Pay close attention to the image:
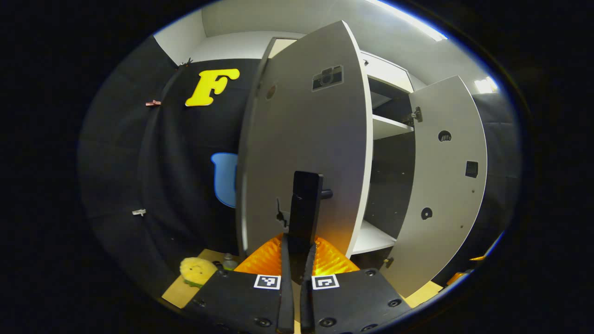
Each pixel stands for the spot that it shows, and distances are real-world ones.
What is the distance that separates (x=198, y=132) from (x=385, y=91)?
0.861 metres

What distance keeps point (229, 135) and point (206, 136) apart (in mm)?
124

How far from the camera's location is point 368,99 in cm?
10.6

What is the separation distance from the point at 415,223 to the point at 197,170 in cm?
94.5

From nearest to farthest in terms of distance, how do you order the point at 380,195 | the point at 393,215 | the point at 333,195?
the point at 333,195 < the point at 393,215 < the point at 380,195

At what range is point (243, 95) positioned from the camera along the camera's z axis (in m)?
0.678

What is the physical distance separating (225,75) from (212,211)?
2.890ft

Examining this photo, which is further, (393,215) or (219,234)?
(219,234)

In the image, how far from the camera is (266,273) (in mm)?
67

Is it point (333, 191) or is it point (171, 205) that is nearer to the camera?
point (333, 191)

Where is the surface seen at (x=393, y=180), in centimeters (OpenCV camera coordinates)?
(39.3, 5.3, 49.9)

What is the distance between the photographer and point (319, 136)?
5.68 inches

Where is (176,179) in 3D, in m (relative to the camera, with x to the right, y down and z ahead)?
(-0.620, 0.063, 0.589)

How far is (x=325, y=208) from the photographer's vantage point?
133mm

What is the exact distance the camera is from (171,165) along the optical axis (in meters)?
0.577

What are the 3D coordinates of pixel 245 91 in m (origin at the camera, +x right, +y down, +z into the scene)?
(-0.274, -0.487, 0.679)

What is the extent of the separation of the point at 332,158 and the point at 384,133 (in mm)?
502

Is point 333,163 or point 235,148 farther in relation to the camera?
point 235,148

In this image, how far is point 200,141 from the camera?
62.7 cm

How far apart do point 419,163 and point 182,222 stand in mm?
1115

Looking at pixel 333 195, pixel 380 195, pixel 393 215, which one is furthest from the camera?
pixel 380 195

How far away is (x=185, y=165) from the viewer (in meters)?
0.606

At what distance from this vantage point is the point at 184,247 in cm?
59.0
